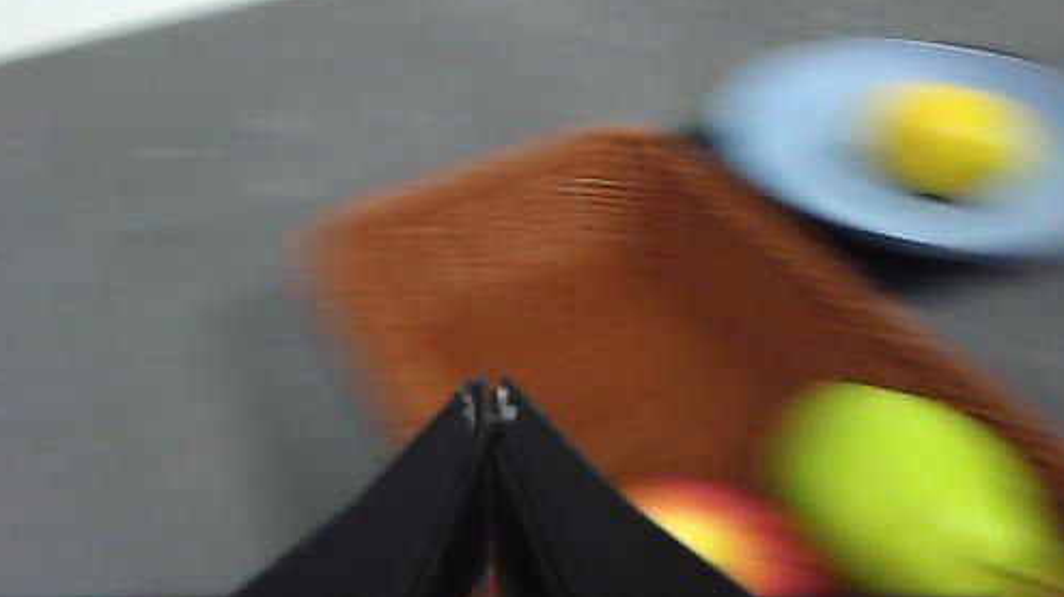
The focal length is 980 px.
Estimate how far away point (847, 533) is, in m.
0.298
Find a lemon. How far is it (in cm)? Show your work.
Position in the image: (948, 139)
Edge pixels: (955, 85), (955, 197)
Size in pixels = 197 - 85 = 112 px
True size ≈ 6.0 cm
Distance from the camera = focal length * true size / size in pixels = 980 * 6.0 / 112 = 52.5 cm
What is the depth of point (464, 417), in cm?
11.7
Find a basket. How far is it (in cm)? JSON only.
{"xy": [593, 266], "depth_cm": 49.5}
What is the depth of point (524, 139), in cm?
60.6
